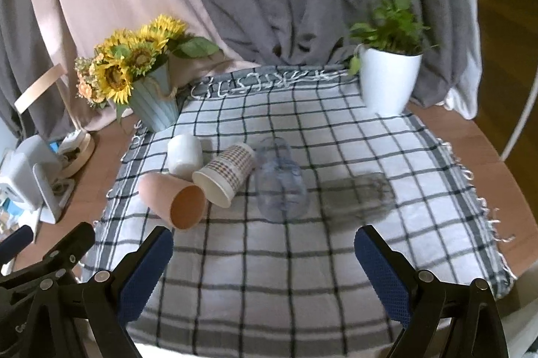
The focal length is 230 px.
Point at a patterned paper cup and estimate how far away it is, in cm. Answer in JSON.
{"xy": [228, 179], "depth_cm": 32.1}
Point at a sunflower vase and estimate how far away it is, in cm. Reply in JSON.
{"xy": [154, 103], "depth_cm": 47.1}
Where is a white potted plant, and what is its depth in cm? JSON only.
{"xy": [388, 82], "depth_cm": 38.4}
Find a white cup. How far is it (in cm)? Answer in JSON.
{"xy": [184, 155], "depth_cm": 37.1}
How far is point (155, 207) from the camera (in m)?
0.309
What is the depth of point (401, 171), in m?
0.341
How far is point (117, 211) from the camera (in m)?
0.372
